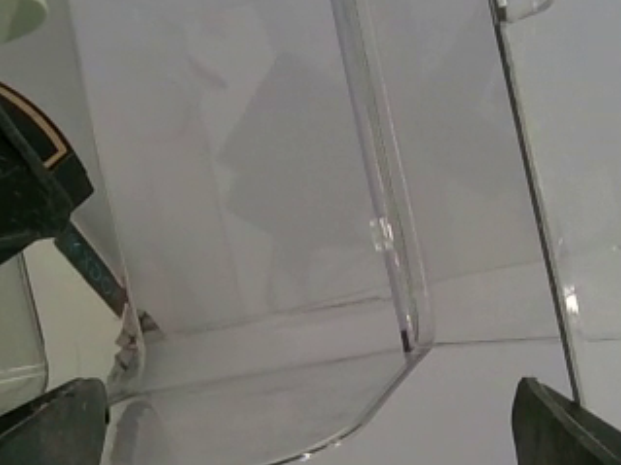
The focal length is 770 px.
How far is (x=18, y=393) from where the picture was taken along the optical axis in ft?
1.29

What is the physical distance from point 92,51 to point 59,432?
1.061 ft

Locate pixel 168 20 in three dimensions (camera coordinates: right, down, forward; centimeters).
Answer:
(-7.0, -10.4, 39.2)

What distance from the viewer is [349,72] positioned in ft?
1.16

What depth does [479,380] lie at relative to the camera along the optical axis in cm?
60.7

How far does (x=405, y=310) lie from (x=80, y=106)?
21.0 cm

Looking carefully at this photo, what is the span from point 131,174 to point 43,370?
0.12 meters

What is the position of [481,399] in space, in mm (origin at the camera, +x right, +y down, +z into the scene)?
(137, 133, 594)

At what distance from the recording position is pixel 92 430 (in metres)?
0.14

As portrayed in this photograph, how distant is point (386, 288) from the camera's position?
0.35 meters

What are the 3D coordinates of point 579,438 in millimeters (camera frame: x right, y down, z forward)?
(39, 30, 107)

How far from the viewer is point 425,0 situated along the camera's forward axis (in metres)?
0.49

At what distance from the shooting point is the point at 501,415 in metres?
0.58

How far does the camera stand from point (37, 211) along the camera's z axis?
22.3 cm

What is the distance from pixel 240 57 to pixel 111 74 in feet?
0.25

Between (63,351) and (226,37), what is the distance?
344 mm

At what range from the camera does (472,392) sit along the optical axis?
0.60 metres

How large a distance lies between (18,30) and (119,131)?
2.64 inches
